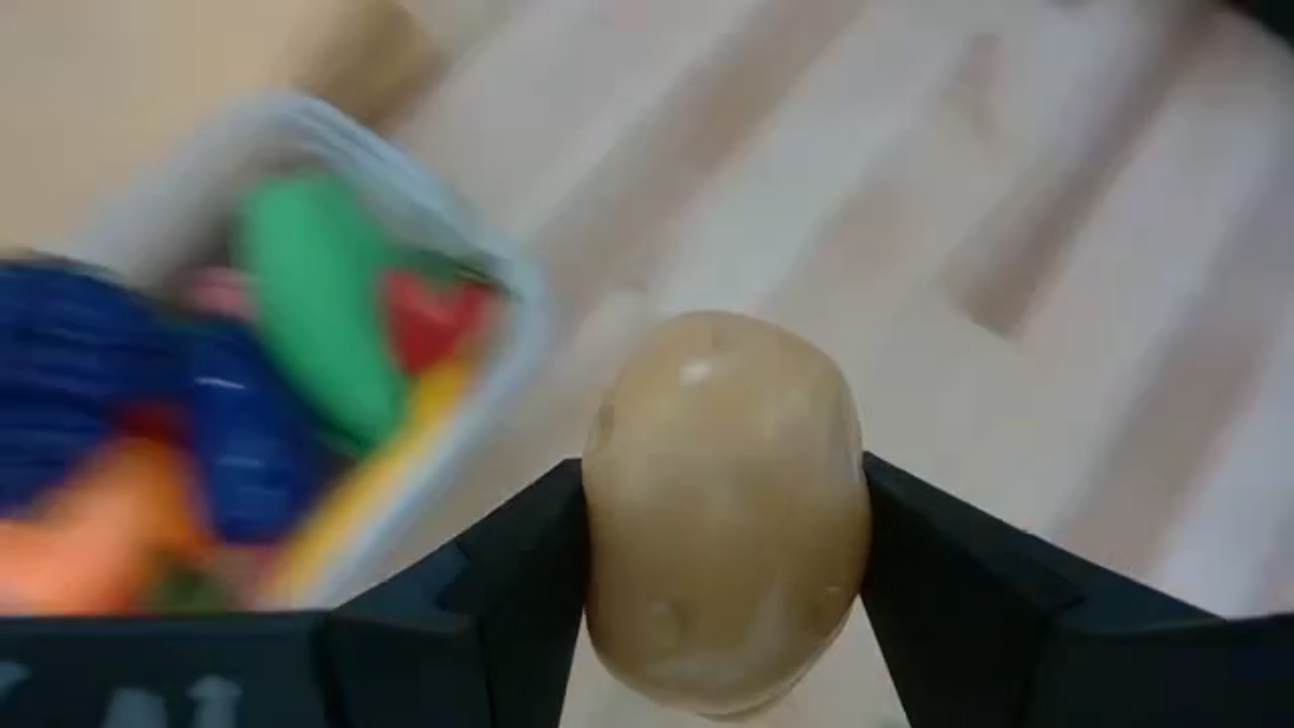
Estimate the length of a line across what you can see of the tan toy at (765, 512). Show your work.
Actual size ≈ 3.9 cm
Endpoints: (589, 519), (867, 508)
Size in the image = √((867 - 589)² + (519 - 508)²) = 278 px
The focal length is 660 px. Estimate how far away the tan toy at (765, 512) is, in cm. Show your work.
Distance = focal length × actual size / size in the image = 660 × 3.9 / 278 = 9.3 cm
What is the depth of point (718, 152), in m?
0.264
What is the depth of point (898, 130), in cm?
27.5
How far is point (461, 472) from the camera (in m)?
0.225
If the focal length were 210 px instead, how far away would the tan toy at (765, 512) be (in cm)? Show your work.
Distance = focal length × actual size / size in the image = 210 × 3.9 / 278 = 2.9 cm
